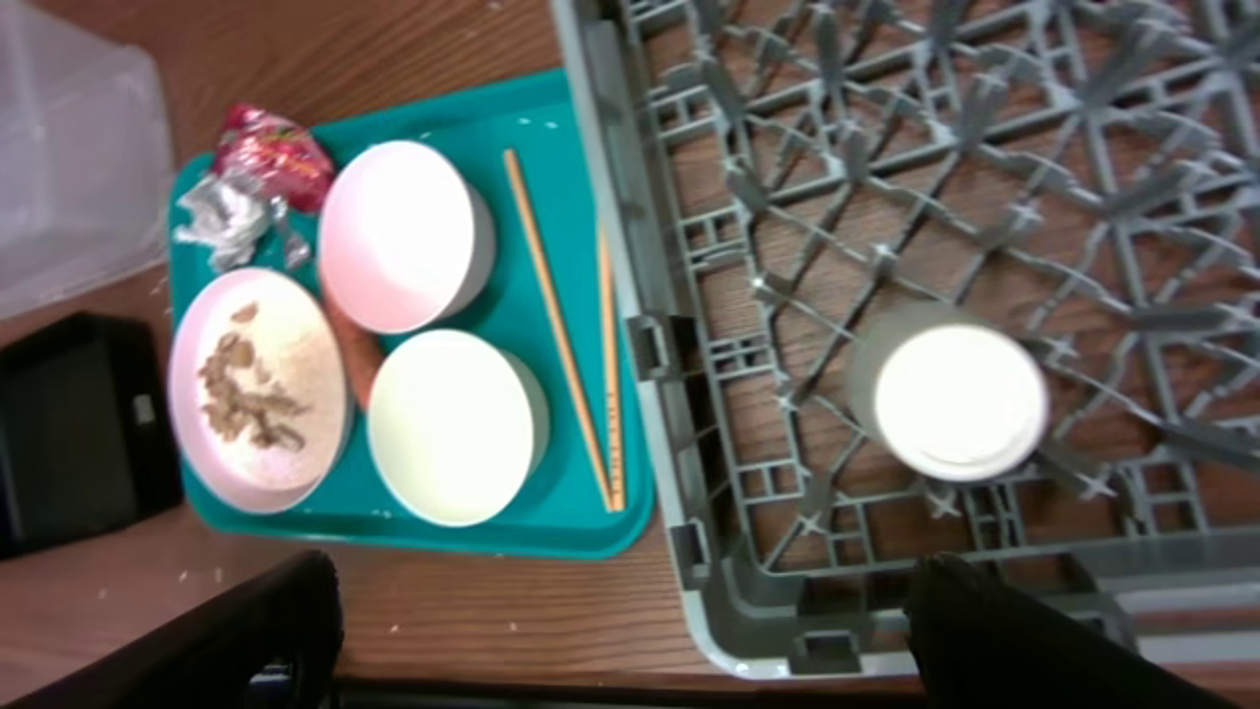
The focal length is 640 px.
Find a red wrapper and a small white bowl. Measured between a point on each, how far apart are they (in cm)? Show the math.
Red wrapper: at (272, 160), depth: about 45.9 cm
Small white bowl: at (457, 410), depth: about 40.5 cm
Gap in the image plane: about 23.1 cm
Depth gap = 45.9 - 40.5 = 5.4 cm
Straight-line distance = sqrt(gap in the image plane^2 + depth gap^2) = sqrt(23.1^2 + 5.4^2) = 23.7 cm
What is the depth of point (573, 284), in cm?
40.6
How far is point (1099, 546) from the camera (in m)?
0.290
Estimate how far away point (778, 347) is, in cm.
35.8
